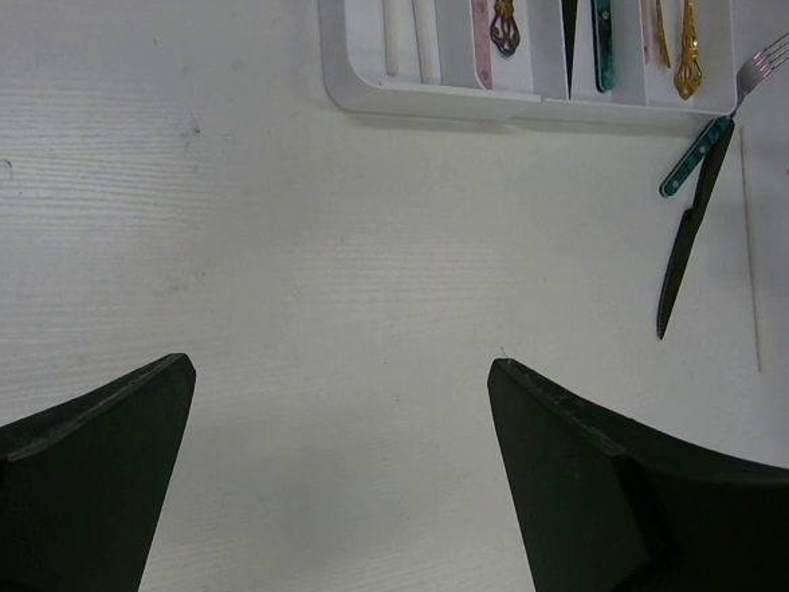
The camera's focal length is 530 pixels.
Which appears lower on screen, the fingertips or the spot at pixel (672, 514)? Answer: In the photo, the spot at pixel (672, 514) appears lower than the fingertips.
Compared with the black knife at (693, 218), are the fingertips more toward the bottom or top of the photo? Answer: The fingertips are nearer the bottom of the photo than the black knife at (693, 218).
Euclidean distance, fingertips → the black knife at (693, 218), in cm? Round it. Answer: Close to 43cm.
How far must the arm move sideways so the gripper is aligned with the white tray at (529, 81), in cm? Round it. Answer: That's 13cm to the right.
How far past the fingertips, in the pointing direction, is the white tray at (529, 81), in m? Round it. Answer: 0.29m in the pointing direction.
